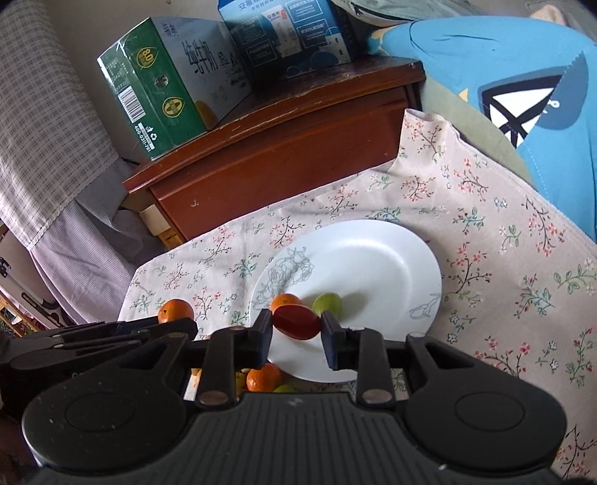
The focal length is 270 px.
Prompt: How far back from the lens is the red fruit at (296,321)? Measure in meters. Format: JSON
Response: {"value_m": 0.141}

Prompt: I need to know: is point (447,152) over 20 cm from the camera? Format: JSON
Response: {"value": true}

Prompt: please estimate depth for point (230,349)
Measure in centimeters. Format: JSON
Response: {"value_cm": 8.2}

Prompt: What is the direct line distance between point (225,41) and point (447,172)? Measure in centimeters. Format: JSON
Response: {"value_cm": 51.1}

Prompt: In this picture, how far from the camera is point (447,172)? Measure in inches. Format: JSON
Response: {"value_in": 12.6}

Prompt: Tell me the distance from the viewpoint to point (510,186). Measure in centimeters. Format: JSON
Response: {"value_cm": 19.7}

